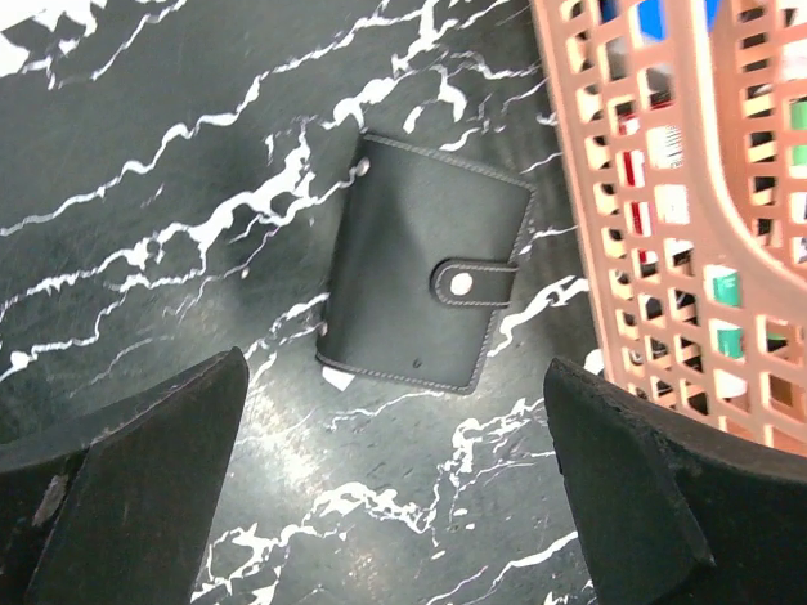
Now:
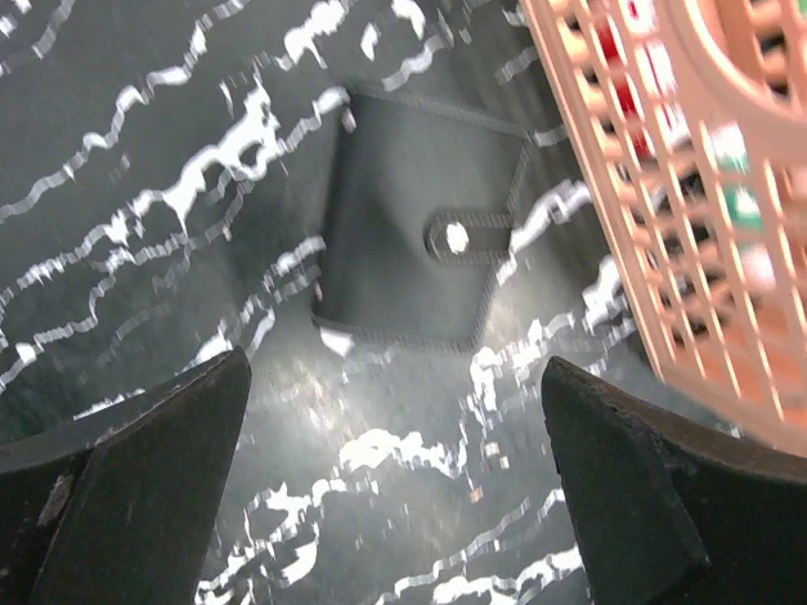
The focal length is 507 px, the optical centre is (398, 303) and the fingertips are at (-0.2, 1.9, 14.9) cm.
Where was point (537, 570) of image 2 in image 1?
out of view
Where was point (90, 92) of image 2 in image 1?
[139, 121]
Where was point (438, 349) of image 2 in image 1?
[428, 404]
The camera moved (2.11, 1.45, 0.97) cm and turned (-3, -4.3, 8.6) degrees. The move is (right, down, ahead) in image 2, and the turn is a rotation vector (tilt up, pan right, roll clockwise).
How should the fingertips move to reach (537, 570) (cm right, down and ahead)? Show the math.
In image 1: out of view, so can't triangulate
Depth ≈ 29.5 cm
Right of the camera ≈ 8.2 cm
Down from the camera ≈ 15.8 cm
From the fingertips = (right, down, depth) - fingertips = (8.2, 15.8, 29.5) - (-0.2, 1.9, 14.9) = (8.4, 13.9, 14.6) cm
Between the fingers? no
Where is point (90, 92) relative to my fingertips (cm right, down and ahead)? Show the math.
In image 1: (139, 121)
Lens distortion: small
With the camera's turn undone = (139, 121) rotated by (3, 4.3, -8.6) degrees = (156, 135)
Disparity in x = 156 - 90 = 66 px
Pixels from centre = 156 - 398 = -242 px
Depth = (focal length · move right - pixels from centre · move ahead) / disparity = (507 · 2.11 - (-242) · 0.97) / 66 = (1069.77 - (-234.74)) / 66 = 1304.51 / 66 = 19.8 cm
Right of the camera ≈ -12.3 cm
Down from the camera ≈ -8.3 cm
From the fingertips = (right, down, depth) - fingertips = (-12.3, -8.3, 19.8) - (-0.2, 1.9, 14.9) = (-12.1, -10.2, 4.9) cm
Between the fingers? no
